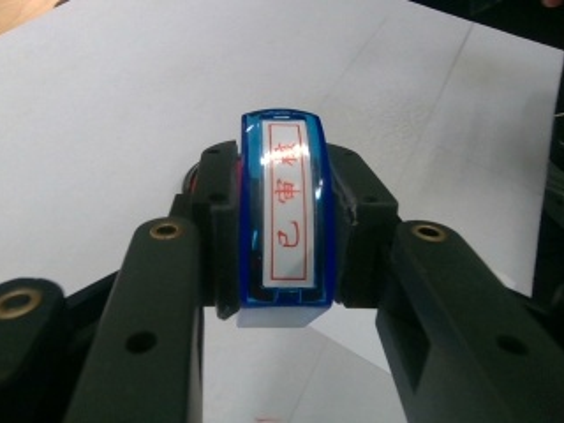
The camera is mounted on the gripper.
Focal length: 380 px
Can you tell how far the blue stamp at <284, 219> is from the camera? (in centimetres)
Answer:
That's 9.5 cm.
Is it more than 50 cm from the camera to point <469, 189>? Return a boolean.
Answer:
False
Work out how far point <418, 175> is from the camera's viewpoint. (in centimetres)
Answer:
Around 32.1 cm.
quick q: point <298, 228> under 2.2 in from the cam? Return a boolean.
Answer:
False
